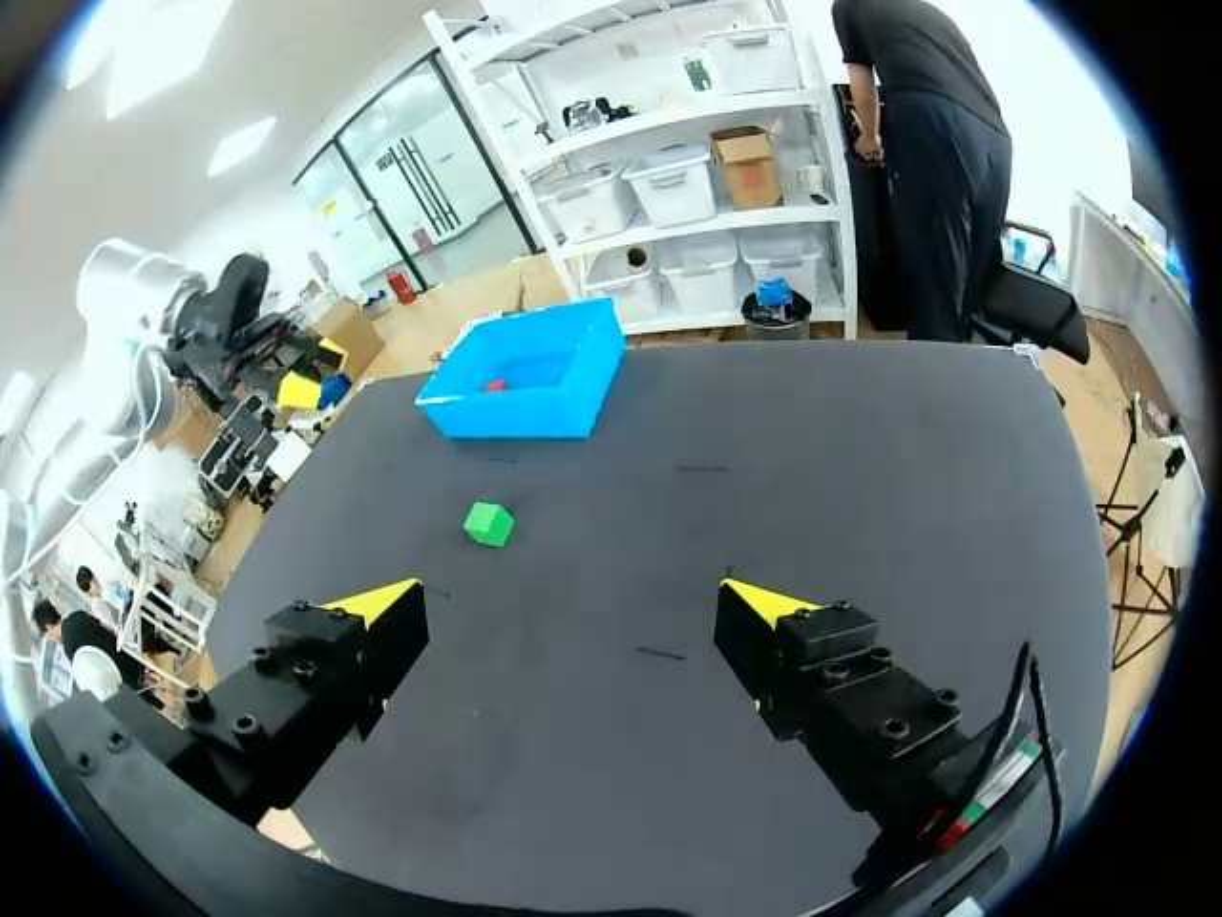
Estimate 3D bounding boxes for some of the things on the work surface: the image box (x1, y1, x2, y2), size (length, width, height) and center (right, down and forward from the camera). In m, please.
1. green cube: [464, 502, 516, 548]; [0.035, 0.035, 0.028]; [-0.109, 0.065, 0.359] m

